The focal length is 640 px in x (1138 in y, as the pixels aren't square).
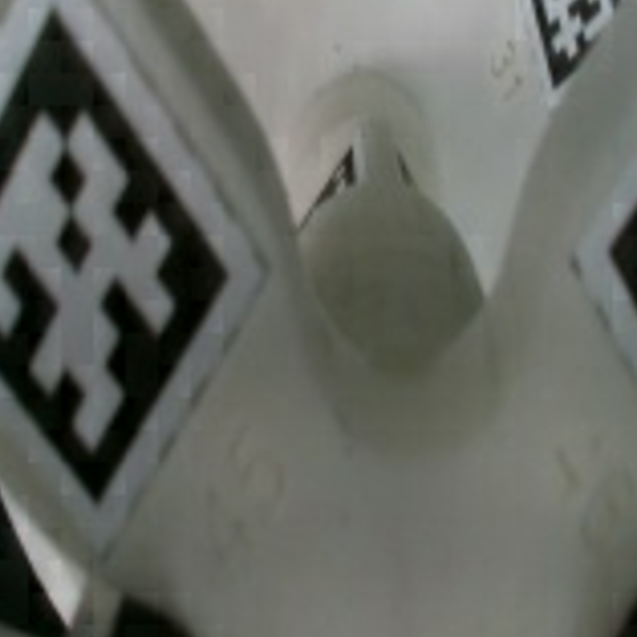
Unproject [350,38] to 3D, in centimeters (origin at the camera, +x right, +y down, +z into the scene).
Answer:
(0.8, -4.0, 15.9)

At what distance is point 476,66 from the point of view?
161 mm

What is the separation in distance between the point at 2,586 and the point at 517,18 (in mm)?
170

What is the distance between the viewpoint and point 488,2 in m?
0.16

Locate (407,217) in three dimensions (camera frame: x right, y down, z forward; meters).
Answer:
(0.013, -0.008, 0.089)

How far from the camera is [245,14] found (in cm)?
15.7

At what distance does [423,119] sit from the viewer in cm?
16.3

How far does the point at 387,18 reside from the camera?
158mm

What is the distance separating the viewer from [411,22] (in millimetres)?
159

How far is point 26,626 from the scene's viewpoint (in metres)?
0.20

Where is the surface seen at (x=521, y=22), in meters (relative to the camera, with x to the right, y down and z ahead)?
(0.052, -0.042, 0.159)

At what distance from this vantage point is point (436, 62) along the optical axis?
16.1cm

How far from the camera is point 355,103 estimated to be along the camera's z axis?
152 millimetres
